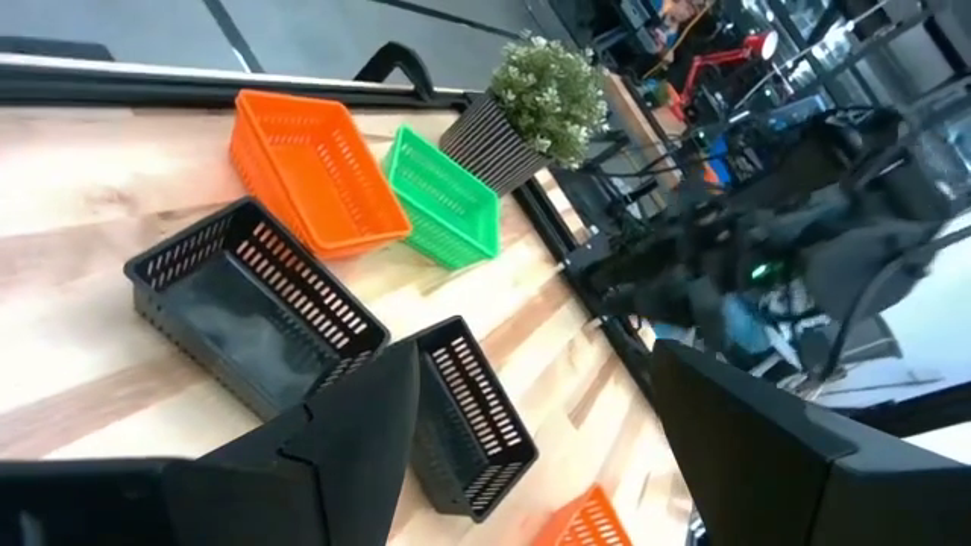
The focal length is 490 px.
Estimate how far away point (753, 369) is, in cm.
258.5
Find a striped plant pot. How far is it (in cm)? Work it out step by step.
Position in the image: (480, 143)
Opposite edges: (460, 116), (525, 181)
Size in the image = √((525 − 460)² + (181 − 116)²) = 92 px
True size ≈ 13.1 cm
Depth = focal length × true size / size in the image = 490 × 13.1 / 92 = 69.8 cm
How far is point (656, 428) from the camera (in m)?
0.80
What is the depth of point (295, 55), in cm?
201.9
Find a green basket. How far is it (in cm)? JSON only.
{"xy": [449, 203], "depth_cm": 63.7}
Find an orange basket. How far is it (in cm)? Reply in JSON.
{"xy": [305, 164], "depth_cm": 49.5}
